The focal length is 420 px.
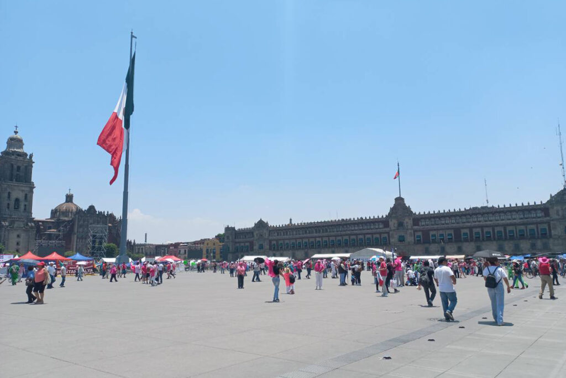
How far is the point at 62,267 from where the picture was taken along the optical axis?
2578 centimetres

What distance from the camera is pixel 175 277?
127 feet

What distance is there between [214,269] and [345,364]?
5196cm

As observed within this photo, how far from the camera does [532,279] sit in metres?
28.1

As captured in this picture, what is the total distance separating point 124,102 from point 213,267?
3408 centimetres

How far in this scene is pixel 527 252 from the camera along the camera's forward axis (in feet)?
232

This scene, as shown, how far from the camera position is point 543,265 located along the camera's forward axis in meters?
14.6

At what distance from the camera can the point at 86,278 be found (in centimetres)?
3778

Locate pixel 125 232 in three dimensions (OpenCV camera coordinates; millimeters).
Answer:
(-10097, 2768, 26828)

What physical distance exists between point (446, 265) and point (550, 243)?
71397 millimetres

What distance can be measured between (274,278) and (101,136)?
16799 mm

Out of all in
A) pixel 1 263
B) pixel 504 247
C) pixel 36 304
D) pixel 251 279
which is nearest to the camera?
pixel 36 304

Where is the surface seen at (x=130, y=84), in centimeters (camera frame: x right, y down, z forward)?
(-1061, -725, 2902)

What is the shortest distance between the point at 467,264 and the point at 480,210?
129 ft

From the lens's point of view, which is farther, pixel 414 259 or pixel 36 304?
pixel 414 259

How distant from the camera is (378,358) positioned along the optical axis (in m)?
6.32

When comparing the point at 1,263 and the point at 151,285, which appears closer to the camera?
the point at 151,285

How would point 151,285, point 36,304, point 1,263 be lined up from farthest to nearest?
point 1,263 → point 151,285 → point 36,304

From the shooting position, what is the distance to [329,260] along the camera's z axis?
202 feet

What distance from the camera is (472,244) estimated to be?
74.6 m

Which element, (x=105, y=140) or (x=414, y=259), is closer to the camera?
(x=105, y=140)

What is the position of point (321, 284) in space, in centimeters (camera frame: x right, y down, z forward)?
(199, 496, 2166)

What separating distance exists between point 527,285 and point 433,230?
60.9m
